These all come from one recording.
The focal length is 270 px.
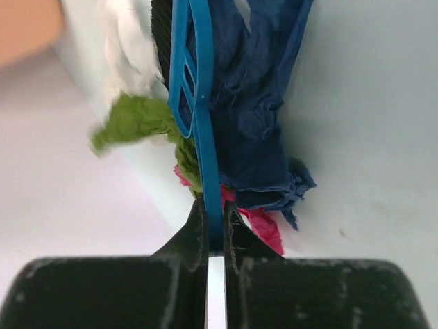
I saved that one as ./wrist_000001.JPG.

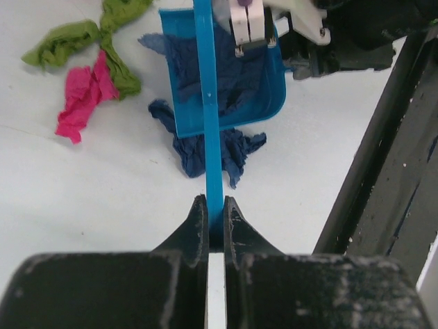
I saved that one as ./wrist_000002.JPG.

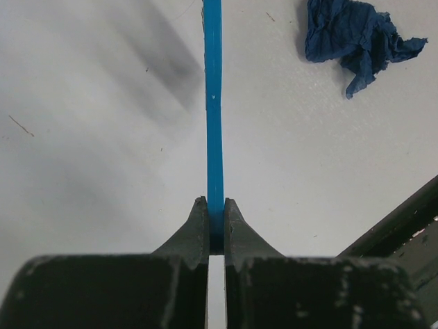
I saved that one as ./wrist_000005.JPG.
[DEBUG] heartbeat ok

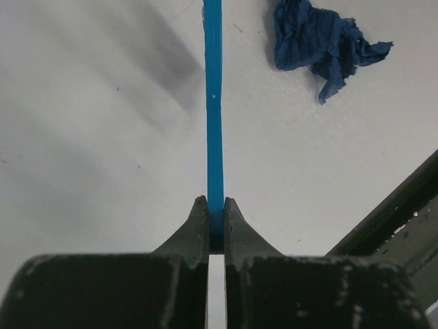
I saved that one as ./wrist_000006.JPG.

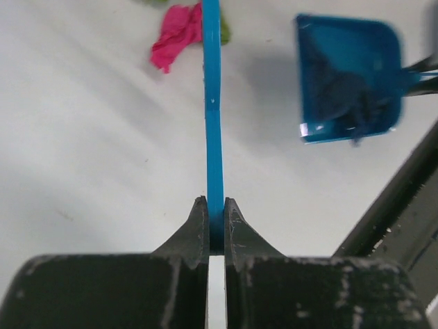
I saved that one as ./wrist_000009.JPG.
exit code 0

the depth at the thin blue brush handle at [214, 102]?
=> 137 millimeters.
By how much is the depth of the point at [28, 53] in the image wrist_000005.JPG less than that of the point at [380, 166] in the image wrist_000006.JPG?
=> 59 millimeters.
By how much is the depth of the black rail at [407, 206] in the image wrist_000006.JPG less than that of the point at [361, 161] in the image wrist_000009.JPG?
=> 57 millimeters.
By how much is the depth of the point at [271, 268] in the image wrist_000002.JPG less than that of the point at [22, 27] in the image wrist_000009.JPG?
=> 287 millimeters.
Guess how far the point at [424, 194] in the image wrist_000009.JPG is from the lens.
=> 373 millimeters.
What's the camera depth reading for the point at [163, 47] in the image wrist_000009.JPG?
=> 323 millimeters.
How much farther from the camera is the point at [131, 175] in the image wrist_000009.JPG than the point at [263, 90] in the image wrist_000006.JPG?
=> 88 millimeters.
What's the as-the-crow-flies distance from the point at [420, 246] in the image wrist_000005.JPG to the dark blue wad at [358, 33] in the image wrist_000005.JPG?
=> 245 millimeters.
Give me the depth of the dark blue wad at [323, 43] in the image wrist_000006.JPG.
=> 232 millimeters.
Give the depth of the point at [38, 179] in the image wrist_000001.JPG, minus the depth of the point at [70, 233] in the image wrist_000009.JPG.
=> 123 millimeters.
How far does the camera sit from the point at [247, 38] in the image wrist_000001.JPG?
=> 114 millimeters.
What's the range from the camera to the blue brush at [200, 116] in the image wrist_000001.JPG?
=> 118 millimeters.
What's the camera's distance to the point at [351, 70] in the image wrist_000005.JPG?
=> 247 millimeters.
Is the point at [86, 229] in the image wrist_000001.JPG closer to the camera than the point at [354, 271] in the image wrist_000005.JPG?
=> No.
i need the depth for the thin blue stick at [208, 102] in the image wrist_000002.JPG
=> 136 millimeters.
